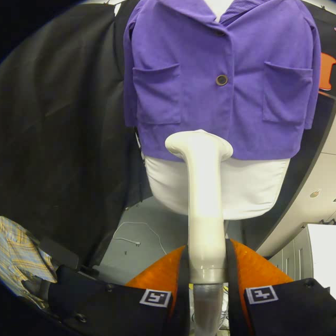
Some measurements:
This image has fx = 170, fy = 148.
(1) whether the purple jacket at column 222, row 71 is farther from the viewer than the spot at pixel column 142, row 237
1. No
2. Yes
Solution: 1.
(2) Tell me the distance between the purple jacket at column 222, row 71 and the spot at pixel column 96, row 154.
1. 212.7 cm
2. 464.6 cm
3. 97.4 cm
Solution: 3.
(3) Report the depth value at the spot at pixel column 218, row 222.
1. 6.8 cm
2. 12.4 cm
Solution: 2.
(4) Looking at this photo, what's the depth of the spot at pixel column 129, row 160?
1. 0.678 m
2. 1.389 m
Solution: 2.
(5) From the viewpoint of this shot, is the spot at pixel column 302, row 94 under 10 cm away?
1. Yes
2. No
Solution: 2.
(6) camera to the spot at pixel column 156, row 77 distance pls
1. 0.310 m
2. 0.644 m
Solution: 1.
